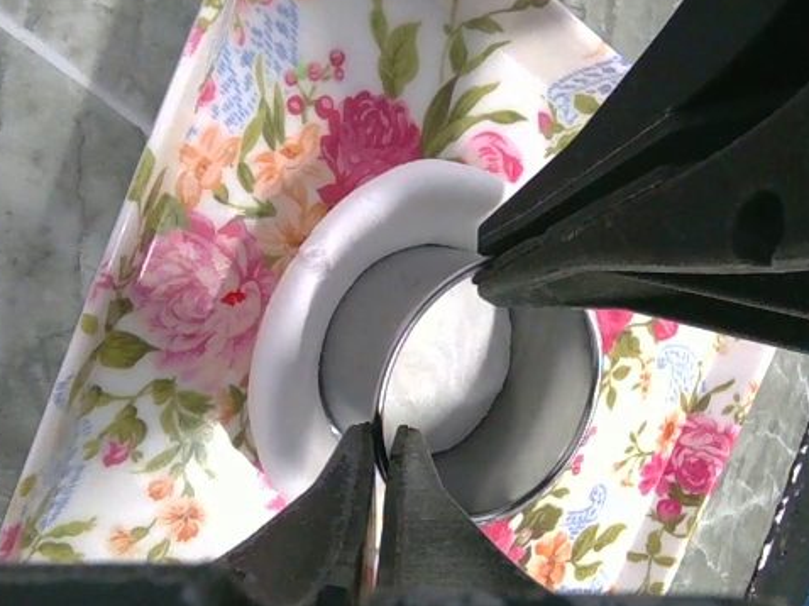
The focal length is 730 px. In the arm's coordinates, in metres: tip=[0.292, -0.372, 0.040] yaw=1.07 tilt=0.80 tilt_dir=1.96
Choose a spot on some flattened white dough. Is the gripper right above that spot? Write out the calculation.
Flattened white dough: at (288, 336)
Spot straight below the gripper: (323, 396)
Offset right in the image ≈ -0.015 m
Offset up in the image ≈ 0.021 m
Image right, in the arm's axes = (cos(yaw), sin(yaw)) = (cos(1.07), sin(1.07)) = (0.480, 0.877)
Image up, in the arm's axes = (-sin(yaw), cos(yaw)) = (-0.877, 0.480)
Move = offset right × image right + offset up × image up = -0.015 × (0.480, 0.877) + 0.021 × (-0.877, 0.480) = (-0.026, -0.003) m
Target = tip + move = (0.292, -0.372) + (-0.026, -0.003) = (0.266, -0.375) m
Distance to move = √((-0.026)² + (-0.003)²) = 0.026 m
Lined up (within 0.02 m)? 0.026 ≥ 0.02, so no
